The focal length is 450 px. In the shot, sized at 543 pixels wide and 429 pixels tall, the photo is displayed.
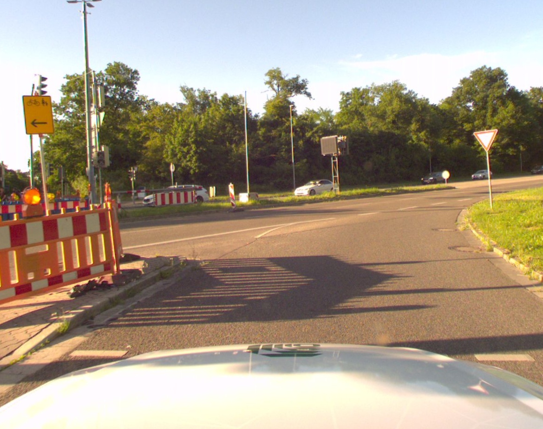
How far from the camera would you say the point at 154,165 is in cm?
5190

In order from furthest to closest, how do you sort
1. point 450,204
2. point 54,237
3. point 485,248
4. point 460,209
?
point 450,204, point 460,209, point 485,248, point 54,237

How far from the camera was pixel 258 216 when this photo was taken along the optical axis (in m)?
18.0

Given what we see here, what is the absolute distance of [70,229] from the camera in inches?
234

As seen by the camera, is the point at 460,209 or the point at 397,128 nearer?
the point at 460,209

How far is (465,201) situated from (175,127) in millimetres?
34807

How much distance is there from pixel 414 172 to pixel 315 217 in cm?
5821

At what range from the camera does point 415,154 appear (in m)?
69.1

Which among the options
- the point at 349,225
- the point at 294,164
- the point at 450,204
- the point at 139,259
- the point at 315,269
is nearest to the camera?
the point at 315,269

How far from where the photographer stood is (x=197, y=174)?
49.3 m

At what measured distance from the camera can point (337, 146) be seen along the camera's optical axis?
2817 centimetres

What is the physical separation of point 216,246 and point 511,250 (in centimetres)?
584

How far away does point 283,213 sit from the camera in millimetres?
19138

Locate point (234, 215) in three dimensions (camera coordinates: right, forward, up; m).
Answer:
(-1.57, 19.04, 0.00)

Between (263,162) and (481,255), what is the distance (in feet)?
193

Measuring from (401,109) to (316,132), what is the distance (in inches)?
649

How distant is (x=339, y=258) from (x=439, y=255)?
186 cm

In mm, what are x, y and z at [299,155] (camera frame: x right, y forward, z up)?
(3615, 56934, 7493)

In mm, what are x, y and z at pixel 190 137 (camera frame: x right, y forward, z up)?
(-8926, 48914, 8447)

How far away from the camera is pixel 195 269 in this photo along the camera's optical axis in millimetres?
7651

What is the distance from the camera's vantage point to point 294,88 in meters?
73.7

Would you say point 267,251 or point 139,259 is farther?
point 267,251

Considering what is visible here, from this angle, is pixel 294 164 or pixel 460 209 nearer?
pixel 460 209
